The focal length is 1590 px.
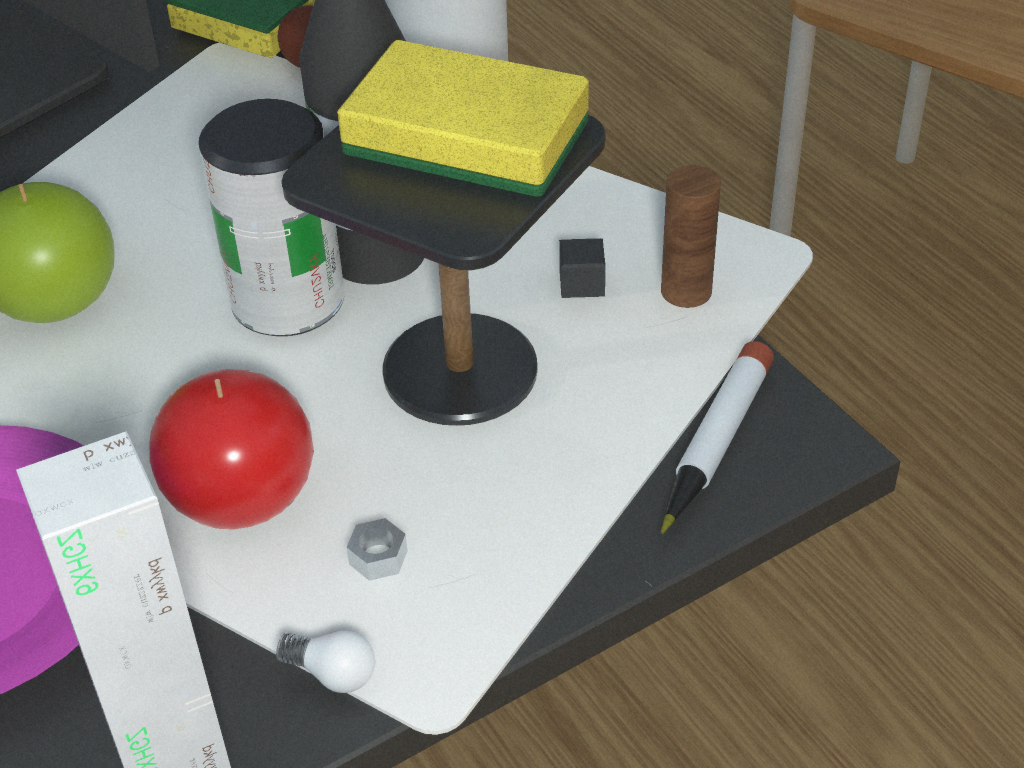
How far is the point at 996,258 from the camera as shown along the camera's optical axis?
2.183 meters

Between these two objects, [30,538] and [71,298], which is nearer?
[30,538]

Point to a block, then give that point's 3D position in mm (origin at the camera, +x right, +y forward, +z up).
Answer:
[582, 268], at (40, 909, 66)

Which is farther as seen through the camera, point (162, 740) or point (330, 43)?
point (330, 43)

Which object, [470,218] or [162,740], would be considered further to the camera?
[470,218]

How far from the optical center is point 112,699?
2.069 feet

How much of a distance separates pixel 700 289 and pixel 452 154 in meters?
0.213

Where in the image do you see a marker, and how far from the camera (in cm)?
(718, 427), 82.7 cm

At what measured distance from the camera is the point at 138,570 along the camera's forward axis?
0.591 m

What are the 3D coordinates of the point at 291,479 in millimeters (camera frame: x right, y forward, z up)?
(-107, 776, -46)

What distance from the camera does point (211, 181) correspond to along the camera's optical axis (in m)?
0.841

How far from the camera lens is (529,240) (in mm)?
964

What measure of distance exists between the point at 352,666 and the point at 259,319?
25.3cm

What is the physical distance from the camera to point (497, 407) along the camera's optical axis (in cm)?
85.2

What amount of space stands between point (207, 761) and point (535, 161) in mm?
305

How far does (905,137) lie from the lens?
2.312m

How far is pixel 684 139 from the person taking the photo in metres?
2.398

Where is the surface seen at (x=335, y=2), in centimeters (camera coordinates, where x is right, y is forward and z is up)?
(-9.1, 82.4, 19.7)

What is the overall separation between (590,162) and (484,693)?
26.0 cm
